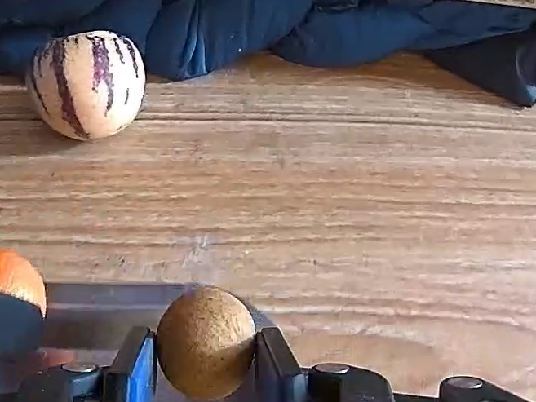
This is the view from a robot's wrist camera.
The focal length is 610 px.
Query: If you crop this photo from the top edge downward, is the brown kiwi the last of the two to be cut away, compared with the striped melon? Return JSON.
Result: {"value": "yes"}
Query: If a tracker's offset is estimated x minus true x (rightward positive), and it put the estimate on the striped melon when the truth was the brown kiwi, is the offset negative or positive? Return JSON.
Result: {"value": "negative"}
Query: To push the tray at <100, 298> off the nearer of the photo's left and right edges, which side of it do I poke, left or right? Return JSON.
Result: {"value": "right"}
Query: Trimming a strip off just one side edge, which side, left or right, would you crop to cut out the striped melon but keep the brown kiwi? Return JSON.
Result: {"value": "left"}
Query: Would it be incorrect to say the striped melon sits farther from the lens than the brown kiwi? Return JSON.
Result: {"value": "no"}
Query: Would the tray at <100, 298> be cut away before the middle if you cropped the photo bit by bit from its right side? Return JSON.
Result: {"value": "no"}
